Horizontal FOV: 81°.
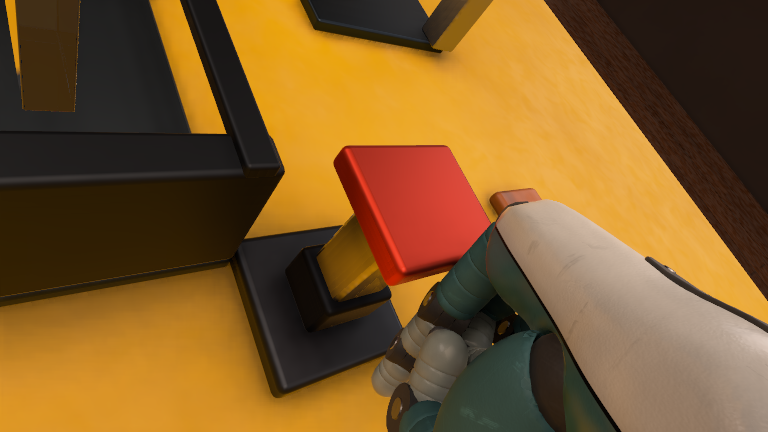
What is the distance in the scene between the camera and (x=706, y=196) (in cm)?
326.0

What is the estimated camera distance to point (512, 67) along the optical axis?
0.570m

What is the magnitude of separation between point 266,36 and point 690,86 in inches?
197.90

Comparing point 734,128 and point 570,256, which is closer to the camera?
point 570,256

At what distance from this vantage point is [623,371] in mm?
74

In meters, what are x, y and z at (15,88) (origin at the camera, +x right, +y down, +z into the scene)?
(-0.174, -0.060, 0.212)

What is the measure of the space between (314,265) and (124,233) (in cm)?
7.9

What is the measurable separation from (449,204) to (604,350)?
102 millimetres

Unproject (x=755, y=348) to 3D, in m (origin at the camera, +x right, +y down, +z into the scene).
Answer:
(0.056, 0.020, 0.068)

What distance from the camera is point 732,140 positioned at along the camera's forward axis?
4036 millimetres

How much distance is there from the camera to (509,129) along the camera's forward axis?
477 millimetres

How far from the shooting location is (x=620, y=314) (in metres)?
0.081

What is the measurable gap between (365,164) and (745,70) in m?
5.070

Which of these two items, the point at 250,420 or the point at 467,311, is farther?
the point at 250,420

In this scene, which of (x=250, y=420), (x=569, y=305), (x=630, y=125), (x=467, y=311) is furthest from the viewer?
(x=630, y=125)

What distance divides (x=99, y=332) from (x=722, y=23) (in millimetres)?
5254

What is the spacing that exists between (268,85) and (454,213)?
0.202 metres

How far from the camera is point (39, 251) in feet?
0.494

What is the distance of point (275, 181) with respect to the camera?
0.569 feet

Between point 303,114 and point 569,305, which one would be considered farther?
point 303,114

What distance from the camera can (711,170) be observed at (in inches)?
145.32

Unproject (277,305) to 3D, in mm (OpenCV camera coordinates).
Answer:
(-52, 44, 218)

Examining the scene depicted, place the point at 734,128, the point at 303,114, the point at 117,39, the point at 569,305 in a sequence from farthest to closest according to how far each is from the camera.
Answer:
the point at 734,128 > the point at 303,114 > the point at 117,39 > the point at 569,305
